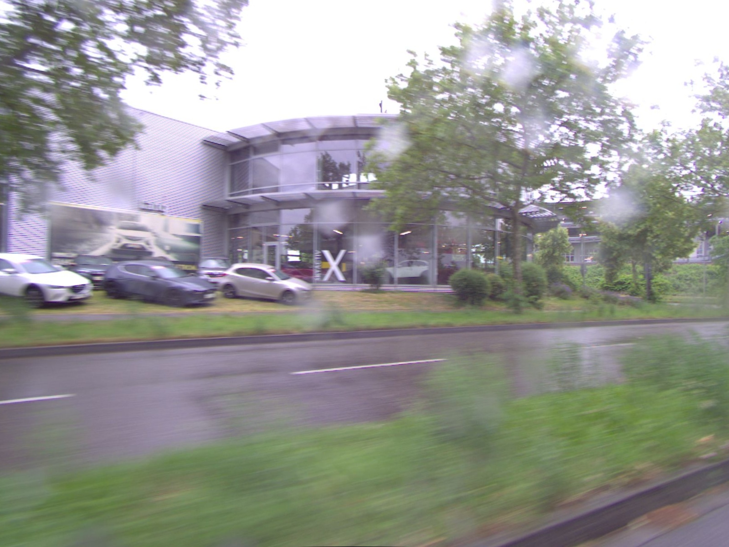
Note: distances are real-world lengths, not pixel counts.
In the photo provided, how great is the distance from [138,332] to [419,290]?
16130 millimetres

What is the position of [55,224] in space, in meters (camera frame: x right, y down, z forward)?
(-15.45, -2.38, 22.20)

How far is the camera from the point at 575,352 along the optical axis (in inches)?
207

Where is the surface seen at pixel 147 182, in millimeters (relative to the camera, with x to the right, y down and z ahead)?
(-12435, -5037, 25523)

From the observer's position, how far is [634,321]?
1609 cm

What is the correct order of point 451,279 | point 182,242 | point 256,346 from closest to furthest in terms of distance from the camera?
point 256,346 → point 451,279 → point 182,242

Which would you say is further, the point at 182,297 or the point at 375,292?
the point at 375,292

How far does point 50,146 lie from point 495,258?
20.3m

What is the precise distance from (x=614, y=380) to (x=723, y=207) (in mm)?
24932

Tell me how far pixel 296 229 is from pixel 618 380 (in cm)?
3531

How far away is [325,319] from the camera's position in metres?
11.0

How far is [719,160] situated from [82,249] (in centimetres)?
3168

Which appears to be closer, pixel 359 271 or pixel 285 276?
pixel 285 276

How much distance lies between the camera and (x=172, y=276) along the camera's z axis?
16.3 m

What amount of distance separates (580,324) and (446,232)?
23179 millimetres

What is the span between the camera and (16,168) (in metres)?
11.9

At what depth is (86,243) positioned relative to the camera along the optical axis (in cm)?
2311

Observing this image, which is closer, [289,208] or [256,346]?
[256,346]

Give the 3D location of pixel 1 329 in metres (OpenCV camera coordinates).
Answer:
(-6.92, 1.03, 8.42)

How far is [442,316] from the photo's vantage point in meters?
13.1

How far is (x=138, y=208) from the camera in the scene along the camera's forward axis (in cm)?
2510

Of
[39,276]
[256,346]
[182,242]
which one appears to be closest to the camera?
[256,346]

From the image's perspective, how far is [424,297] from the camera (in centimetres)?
2162
